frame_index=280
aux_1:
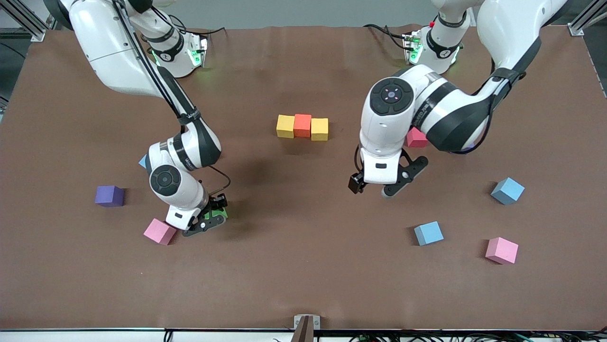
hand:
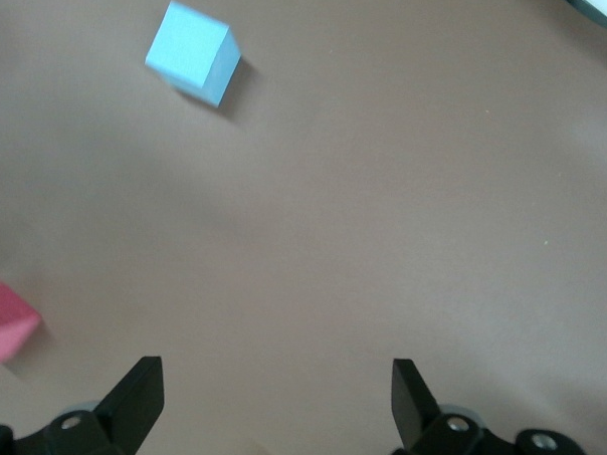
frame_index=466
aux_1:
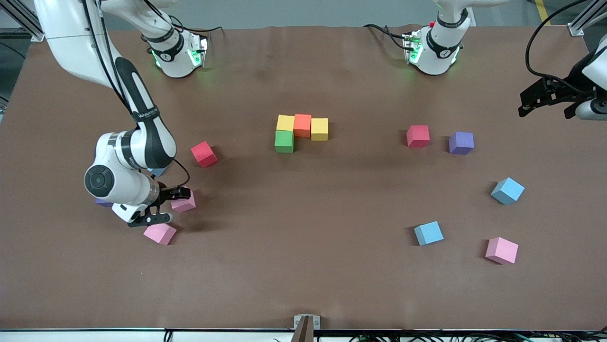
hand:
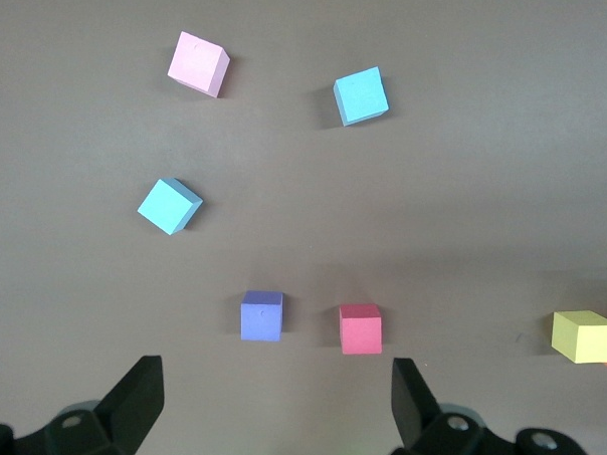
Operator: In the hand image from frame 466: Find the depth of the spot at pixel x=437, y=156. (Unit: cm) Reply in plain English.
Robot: The camera's distance to the spot at pixel x=437, y=156 comes out to 61.1 centimeters.
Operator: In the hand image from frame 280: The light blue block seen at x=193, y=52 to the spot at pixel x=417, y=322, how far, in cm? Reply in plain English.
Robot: In the real scene, the light blue block seen at x=193, y=52 and the spot at pixel x=417, y=322 are separated by 34.8 centimeters, point to point.
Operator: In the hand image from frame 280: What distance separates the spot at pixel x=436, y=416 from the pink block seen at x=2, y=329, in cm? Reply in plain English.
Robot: Going straight from the spot at pixel x=436, y=416 to the pink block seen at x=2, y=329 covers 42.7 centimeters.
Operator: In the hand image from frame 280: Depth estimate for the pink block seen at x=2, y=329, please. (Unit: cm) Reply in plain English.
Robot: The depth of the pink block seen at x=2, y=329 is 37.5 centimeters.
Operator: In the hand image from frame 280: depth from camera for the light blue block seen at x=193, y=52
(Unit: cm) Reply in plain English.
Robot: From where the picture was taken, the light blue block seen at x=193, y=52 is about 35.4 centimeters away.
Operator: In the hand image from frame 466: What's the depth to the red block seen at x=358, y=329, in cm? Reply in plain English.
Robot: The range from the camera to the red block seen at x=358, y=329 is 59.2 centimeters.
